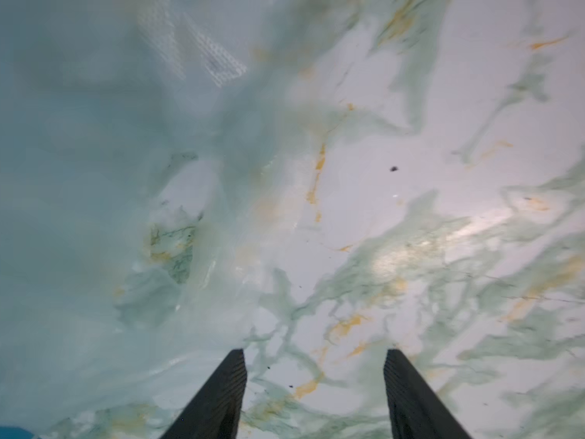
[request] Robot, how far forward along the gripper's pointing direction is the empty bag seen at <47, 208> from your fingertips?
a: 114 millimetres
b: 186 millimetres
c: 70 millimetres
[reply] c
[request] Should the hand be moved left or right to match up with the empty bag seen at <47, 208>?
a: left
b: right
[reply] a
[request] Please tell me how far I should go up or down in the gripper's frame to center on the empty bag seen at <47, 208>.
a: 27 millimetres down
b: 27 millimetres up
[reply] b
